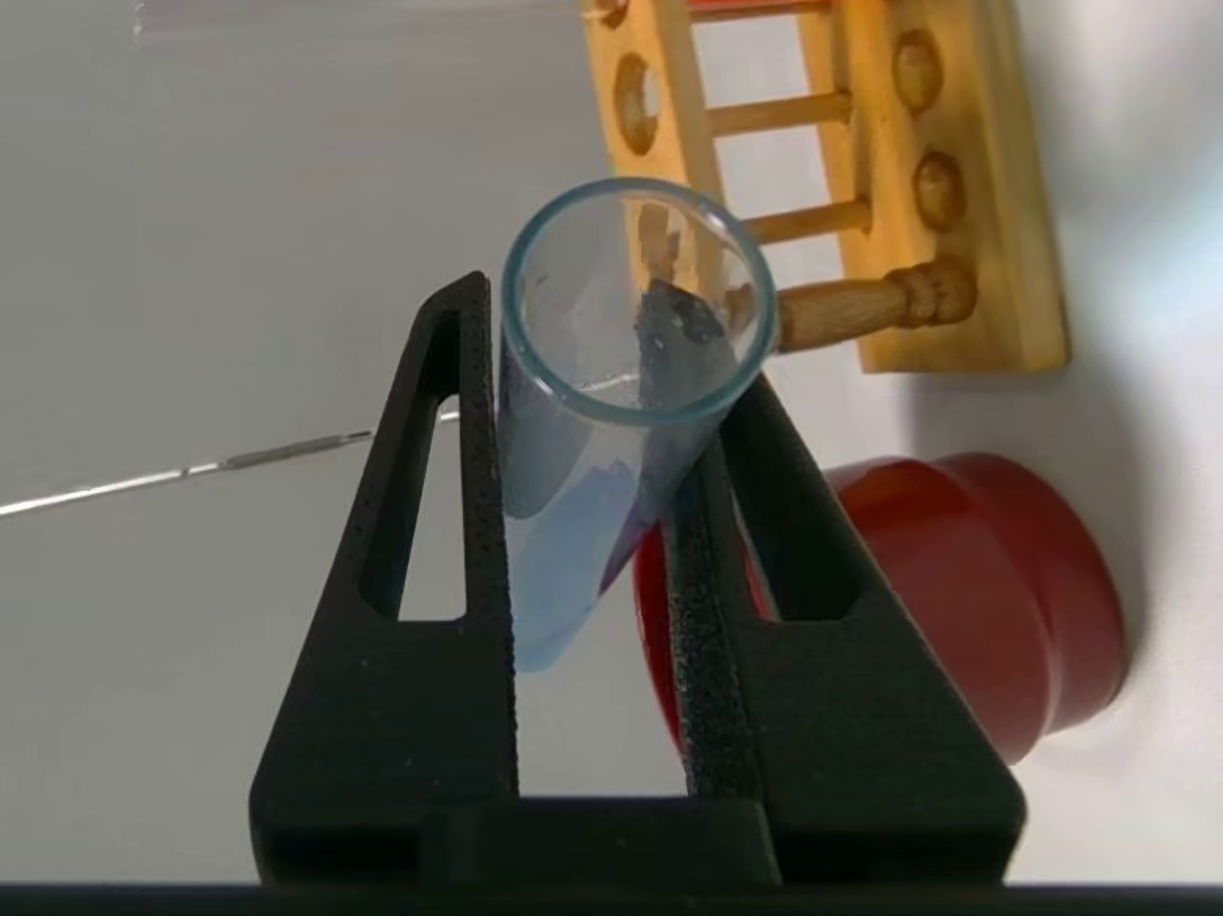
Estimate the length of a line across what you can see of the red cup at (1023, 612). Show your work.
Real size ≈ 6.7 cm
Edges: (928, 463), (1090, 716)
Apparent size = √((1090 - 928)² + (716 - 463)²) = 300 px
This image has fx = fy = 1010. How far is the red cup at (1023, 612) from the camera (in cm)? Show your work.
Depth = focal length · real size / apparent size = 1010 · 6.7 / 300 = 22.6 cm
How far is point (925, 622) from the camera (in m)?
0.219
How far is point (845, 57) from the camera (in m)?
0.268
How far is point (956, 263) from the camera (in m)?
0.242
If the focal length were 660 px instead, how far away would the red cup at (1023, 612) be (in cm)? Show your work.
Depth = focal length · real size / apparent size = 660 · 6.7 / 300 = 14.7 cm
